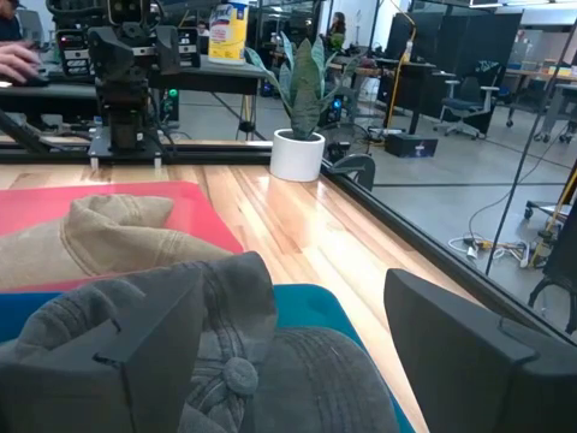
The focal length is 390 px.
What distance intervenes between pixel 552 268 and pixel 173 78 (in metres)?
2.170

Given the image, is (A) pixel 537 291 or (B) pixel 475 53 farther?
(B) pixel 475 53

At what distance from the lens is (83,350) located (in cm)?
5.8

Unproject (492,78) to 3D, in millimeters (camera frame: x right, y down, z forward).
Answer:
(2469, -1676, 4900)

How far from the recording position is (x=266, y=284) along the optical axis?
0.749 feet

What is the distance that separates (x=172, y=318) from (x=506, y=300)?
43.2 centimetres

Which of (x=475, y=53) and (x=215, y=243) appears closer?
(x=215, y=243)

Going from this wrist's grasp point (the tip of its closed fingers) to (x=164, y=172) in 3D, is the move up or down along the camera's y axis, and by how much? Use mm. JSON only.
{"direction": "up", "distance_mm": 96}

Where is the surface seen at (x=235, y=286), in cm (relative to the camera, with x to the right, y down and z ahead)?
(-3.0, 3.9, 21.7)

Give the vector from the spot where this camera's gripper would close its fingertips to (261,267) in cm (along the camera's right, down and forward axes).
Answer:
(-2.0, 1.2, 12.8)

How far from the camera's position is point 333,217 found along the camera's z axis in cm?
59.0

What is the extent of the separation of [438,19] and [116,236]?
203.42 inches

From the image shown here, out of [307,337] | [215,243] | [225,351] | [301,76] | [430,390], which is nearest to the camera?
[430,390]

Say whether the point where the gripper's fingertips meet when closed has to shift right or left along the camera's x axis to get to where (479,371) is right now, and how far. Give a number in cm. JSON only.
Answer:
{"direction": "right", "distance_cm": 3.1}

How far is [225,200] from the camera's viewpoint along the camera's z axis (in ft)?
1.949

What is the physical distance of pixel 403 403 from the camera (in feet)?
0.969

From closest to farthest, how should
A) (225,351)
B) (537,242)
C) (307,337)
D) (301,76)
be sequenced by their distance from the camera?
1. (225,351)
2. (307,337)
3. (301,76)
4. (537,242)

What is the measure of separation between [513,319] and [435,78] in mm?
4929

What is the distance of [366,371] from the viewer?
216mm

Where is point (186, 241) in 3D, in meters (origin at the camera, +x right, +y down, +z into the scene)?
(-0.084, 0.020, 0.315)

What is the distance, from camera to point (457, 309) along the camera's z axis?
81 millimetres

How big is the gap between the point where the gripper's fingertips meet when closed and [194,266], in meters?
0.135

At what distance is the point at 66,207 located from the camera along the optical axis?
16.20 inches

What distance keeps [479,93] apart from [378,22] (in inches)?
60.68

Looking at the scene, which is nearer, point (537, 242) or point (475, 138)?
point (537, 242)

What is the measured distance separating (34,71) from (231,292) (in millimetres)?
1033

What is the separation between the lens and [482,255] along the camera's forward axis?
8.069 ft
